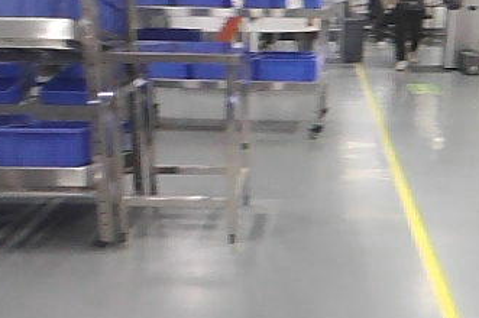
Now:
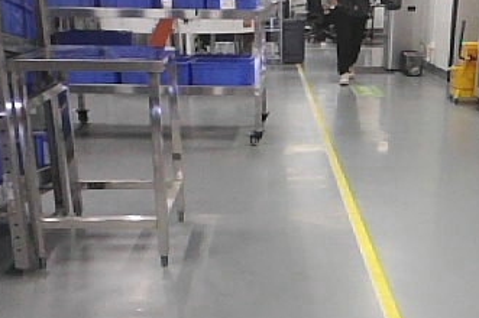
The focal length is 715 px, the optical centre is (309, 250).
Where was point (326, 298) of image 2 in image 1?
[380, 275]
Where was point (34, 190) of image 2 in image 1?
[118, 171]
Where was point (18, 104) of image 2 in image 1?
[109, 93]
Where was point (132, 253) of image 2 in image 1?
[202, 232]
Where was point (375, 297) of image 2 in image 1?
[426, 275]
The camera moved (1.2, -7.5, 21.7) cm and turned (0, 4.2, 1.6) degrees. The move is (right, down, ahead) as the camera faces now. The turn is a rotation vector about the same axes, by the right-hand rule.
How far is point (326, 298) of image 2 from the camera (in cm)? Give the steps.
Match in image 1: (380, 275)
Lens distortion: small
With the camera's turn undone = (380, 275) rotated by (0, -4.2, -1.6) degrees = (328, 274)
Parallax in y = 274 - 298 = -24 px
Pixels from centre = 274 - 250 = 24 px
Depth = (focal length · move down - pixels from centre · move ahead) / parallax = (715 · (-7.5) - 24 · 21.7) / (-24) = (-5362.5 - 520.8) / (-24) = -5883.3 / (-24) = 245.1 cm
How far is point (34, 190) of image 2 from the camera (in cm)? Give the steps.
Match in image 1: (118, 171)
Lens distortion: small
With the camera's turn undone = (118, 171) rotated by (0, -4.2, -1.6) degrees = (58, 175)
Parallax in x = 58 - 34 = 24 px
Pixels from centre = 58 - 309 = -251 px
Depth = (focal length · move right - pixels from centre · move ahead) / parallax = (715 · 1.2 - (-251) · 21.7) / 24 = (858 - (-5446.7)) / 24 = 6304.7 / 24 = 262.7 cm
